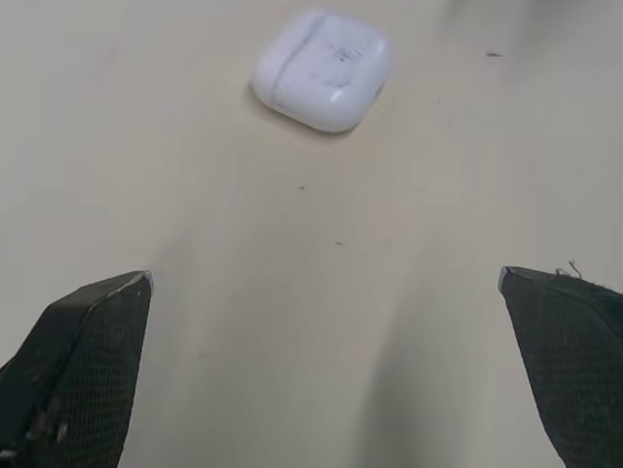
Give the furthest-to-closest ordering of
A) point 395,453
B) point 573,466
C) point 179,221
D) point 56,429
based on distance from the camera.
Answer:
1. point 179,221
2. point 395,453
3. point 573,466
4. point 56,429

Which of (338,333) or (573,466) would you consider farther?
(338,333)

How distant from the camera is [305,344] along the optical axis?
145mm

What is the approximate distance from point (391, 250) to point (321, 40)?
85mm

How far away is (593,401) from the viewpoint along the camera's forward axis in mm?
73

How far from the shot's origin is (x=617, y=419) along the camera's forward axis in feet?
0.224

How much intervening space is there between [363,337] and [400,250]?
0.111 ft

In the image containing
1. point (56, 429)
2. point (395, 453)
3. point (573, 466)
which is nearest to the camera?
point (56, 429)

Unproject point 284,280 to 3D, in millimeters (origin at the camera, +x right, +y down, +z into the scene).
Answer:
(-8, 14, 157)

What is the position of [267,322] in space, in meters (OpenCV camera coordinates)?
(-0.013, 0.026, 0.147)

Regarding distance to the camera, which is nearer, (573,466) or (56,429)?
(56,429)

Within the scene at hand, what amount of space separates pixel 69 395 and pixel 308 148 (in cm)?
14.0

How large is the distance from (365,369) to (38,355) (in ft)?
0.319

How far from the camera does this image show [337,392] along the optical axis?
139 mm

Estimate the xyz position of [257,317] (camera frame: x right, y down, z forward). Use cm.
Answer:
(-1.6, 2.5, 14.8)

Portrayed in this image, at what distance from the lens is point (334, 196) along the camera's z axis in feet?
0.585

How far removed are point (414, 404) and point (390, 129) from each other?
10.6cm

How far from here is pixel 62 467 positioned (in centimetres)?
6.0

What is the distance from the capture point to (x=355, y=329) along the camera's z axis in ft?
0.493

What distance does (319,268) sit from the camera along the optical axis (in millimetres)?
161

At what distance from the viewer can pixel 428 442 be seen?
0.133 metres

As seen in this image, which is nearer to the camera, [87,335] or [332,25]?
[87,335]

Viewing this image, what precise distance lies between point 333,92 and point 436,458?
0.122 meters
